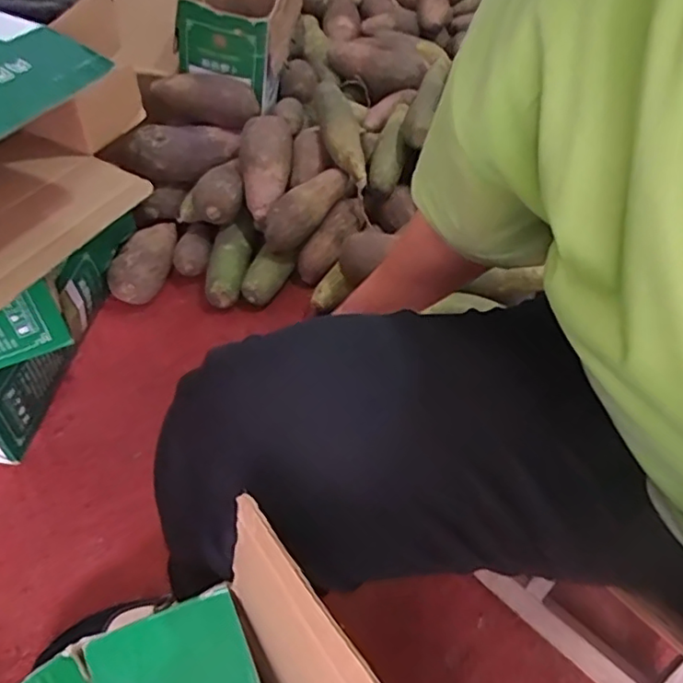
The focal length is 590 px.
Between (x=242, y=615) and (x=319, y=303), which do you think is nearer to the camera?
(x=242, y=615)

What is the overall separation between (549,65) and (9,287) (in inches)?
17.72

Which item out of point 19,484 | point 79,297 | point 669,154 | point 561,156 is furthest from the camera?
point 79,297

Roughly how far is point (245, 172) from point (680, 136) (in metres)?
0.740

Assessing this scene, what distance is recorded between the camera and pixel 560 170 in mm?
252

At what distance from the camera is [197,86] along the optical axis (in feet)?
2.916

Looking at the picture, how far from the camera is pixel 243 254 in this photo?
2.835 feet

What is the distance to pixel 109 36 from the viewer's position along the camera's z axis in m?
0.610

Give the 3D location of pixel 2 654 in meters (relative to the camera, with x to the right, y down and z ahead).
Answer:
(-0.325, 0.300, 0.566)

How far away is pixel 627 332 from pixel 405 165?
2.262ft

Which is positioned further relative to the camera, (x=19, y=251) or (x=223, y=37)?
(x=223, y=37)

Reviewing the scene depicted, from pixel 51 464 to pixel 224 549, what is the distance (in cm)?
53.7

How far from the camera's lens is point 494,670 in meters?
0.583

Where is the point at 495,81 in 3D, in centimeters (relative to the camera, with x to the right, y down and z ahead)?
(7.0, -11.8, 26.7)

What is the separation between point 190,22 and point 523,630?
3.034 ft

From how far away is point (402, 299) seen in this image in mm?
574

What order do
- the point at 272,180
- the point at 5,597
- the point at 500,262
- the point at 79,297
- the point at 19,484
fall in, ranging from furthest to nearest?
1. the point at 272,180
2. the point at 79,297
3. the point at 19,484
4. the point at 5,597
5. the point at 500,262

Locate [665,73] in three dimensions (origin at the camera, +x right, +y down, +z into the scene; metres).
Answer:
(0.110, -0.091, 0.201)

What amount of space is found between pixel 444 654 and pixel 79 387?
548 millimetres

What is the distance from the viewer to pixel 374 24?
140.7cm

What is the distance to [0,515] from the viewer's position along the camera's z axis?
0.649m

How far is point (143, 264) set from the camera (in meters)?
0.827

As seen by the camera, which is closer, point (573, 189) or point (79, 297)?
point (573, 189)
